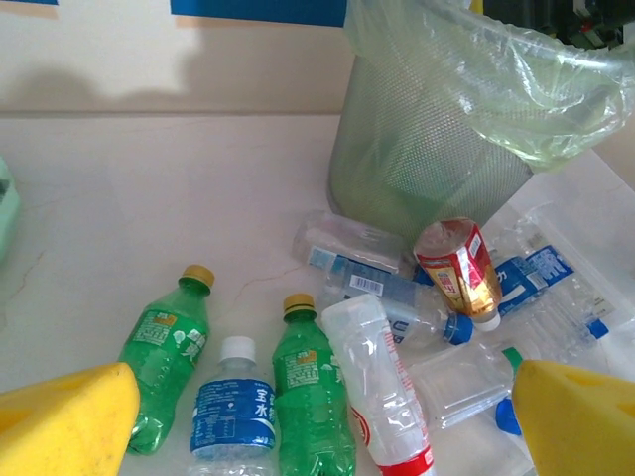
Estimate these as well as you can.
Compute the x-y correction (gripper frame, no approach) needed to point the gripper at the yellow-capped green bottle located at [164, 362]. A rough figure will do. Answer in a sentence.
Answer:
To line the gripper up with the yellow-capped green bottle located at [164, 362] in its own frame, it should move 5 inches left and 6 inches down.
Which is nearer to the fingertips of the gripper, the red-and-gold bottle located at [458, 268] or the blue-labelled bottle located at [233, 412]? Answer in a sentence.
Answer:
My pick is the blue-labelled bottle.
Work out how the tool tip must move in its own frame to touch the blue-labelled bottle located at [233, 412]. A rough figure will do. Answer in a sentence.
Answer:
In the end effector's own frame, reaching the blue-labelled bottle located at [233, 412] takes a move of 3 inches left, 6 inches down and 5 inches forward.
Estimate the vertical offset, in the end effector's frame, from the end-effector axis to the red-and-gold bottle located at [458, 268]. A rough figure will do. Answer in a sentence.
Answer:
For the arm to point straight at the red-and-gold bottle located at [458, 268], its up/down shift in the gripper frame is 4 inches down.
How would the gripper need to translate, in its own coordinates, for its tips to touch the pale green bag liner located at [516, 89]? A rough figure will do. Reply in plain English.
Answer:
5 inches right, 2 inches up and 9 inches forward to reach the pale green bag liner located at [516, 89].
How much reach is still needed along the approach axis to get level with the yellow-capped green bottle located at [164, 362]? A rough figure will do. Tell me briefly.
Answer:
6 inches ahead.
